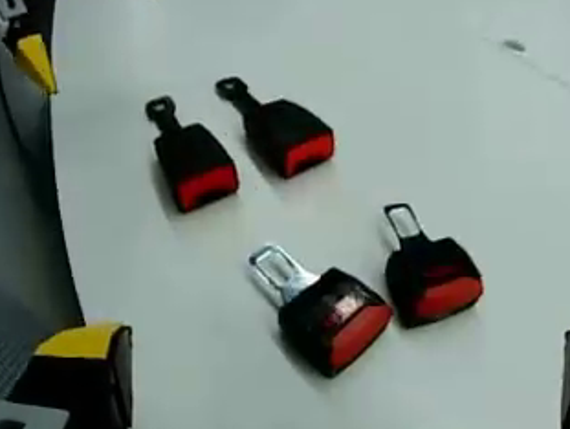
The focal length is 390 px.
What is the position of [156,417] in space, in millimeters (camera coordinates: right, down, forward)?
(-73, 115, 189)

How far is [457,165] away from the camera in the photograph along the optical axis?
0.309 meters

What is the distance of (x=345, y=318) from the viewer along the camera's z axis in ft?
0.659

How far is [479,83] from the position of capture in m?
0.398

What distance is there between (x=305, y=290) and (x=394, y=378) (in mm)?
73

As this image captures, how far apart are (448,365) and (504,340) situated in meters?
0.044

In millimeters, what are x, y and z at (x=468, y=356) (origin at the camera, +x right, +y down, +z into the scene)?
(106, 91, 207)

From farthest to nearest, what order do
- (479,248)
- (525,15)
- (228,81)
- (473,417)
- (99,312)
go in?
(525,15) > (228,81) > (479,248) > (99,312) > (473,417)

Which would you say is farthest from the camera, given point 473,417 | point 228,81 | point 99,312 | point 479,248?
point 228,81

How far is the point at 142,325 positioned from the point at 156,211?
0.091 m

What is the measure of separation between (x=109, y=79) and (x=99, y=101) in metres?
0.045

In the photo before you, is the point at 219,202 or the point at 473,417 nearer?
the point at 473,417

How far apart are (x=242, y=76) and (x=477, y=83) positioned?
273mm

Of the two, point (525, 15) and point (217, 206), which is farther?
point (525, 15)

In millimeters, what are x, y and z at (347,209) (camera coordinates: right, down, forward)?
(45, -3, 282)

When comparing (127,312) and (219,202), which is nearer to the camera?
(127,312)

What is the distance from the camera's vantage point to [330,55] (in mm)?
429

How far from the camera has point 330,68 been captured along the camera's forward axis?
40.9 centimetres

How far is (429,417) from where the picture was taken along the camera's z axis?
18.7 centimetres

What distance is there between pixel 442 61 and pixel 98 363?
477 millimetres

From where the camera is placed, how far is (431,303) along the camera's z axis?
0.692ft

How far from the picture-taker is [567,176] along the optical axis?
0.298 meters

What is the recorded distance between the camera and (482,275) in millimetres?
242
